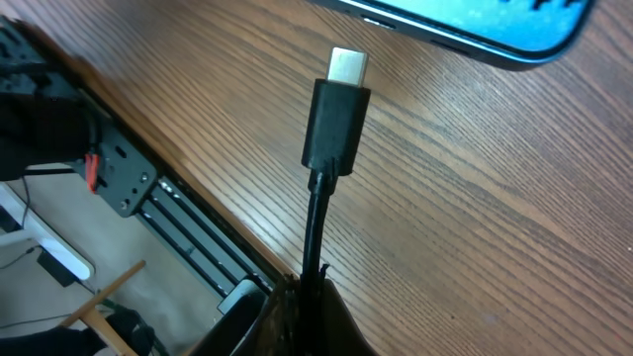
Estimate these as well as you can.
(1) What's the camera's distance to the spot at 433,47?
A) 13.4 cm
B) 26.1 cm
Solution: B
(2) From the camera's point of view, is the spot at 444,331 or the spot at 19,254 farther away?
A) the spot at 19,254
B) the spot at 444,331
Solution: A
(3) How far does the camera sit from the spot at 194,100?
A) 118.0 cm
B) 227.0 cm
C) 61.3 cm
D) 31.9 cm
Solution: D
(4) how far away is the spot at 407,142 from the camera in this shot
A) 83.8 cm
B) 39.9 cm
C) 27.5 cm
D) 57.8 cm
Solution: C
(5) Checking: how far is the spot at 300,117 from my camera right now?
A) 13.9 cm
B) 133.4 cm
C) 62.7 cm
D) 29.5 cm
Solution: D
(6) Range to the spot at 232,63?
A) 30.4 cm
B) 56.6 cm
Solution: A
